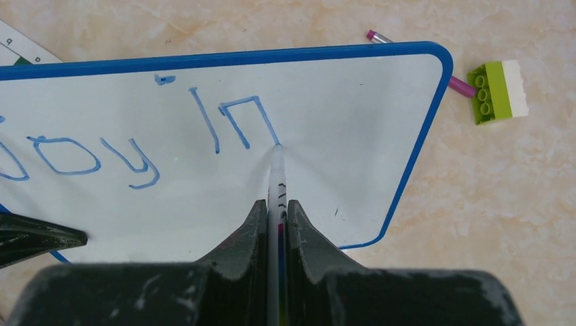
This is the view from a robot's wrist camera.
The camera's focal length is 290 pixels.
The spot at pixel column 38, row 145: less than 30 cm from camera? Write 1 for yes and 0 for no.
1
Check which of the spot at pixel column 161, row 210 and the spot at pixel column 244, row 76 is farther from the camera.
the spot at pixel column 161, row 210
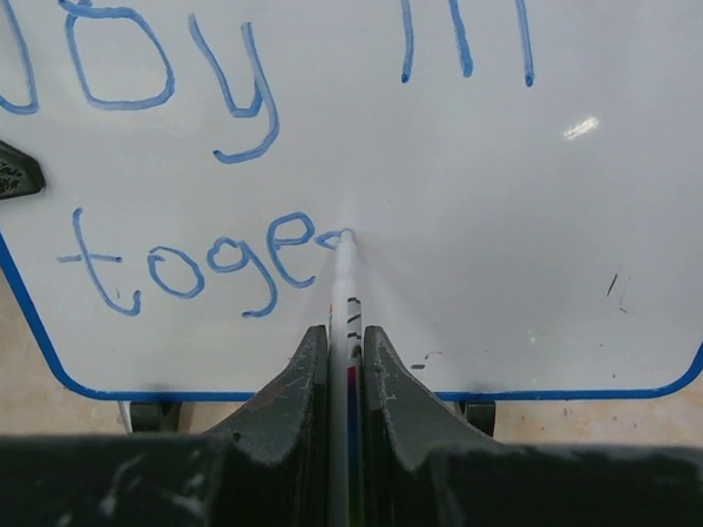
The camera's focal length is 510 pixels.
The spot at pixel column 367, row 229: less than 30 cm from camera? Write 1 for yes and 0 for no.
1
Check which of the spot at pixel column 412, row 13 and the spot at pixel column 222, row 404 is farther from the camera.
the spot at pixel column 222, row 404
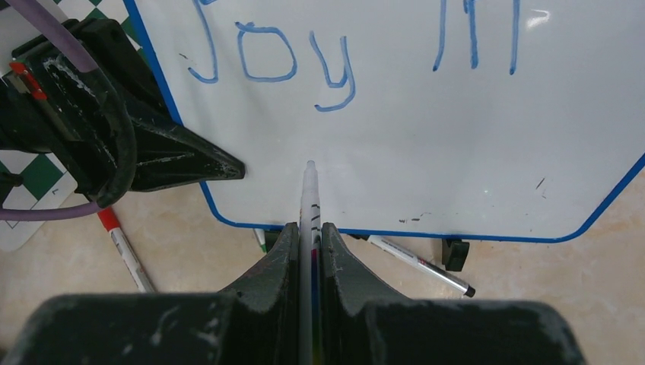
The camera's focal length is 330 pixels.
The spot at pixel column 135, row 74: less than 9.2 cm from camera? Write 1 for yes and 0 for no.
0
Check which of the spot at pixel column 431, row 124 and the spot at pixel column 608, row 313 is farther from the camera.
the spot at pixel column 608, row 313
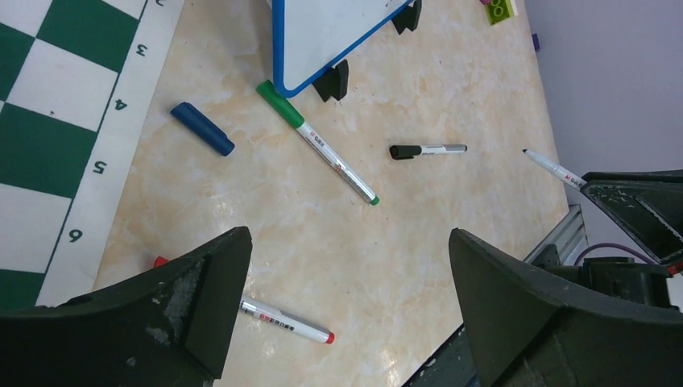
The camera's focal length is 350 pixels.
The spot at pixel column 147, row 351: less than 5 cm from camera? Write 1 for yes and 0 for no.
0
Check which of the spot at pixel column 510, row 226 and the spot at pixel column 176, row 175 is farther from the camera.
the spot at pixel column 510, row 226
